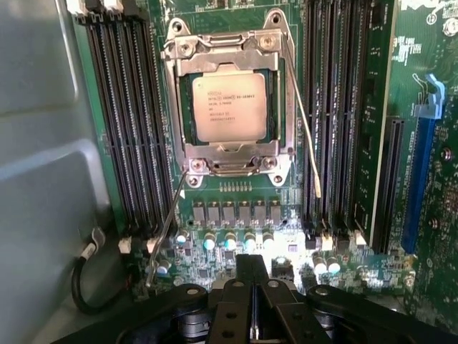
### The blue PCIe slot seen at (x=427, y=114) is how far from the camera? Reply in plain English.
Approximately 15.6 centimeters.

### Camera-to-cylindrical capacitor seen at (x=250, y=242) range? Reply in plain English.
Roughly 19.5 centimeters.

